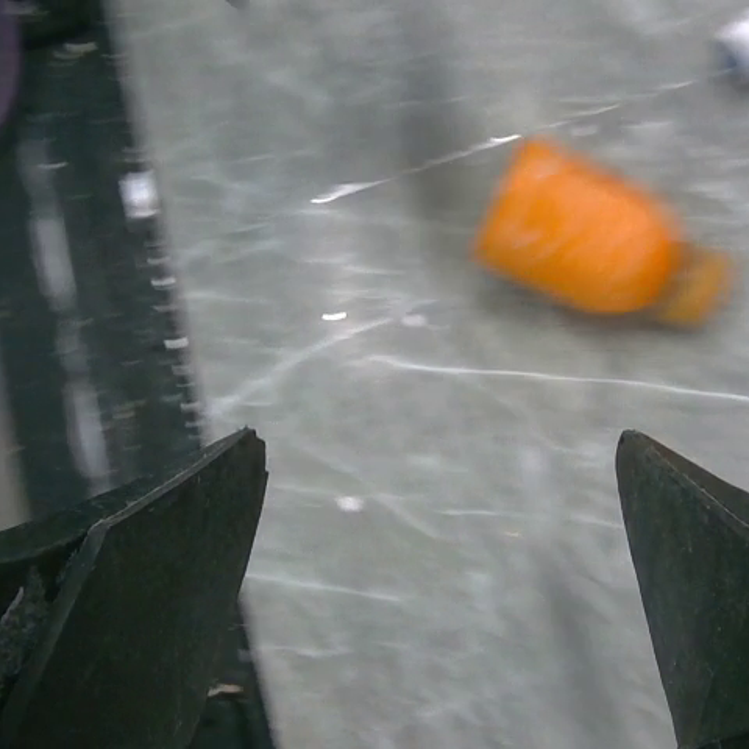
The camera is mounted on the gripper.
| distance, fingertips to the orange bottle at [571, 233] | 16.9 centimeters |
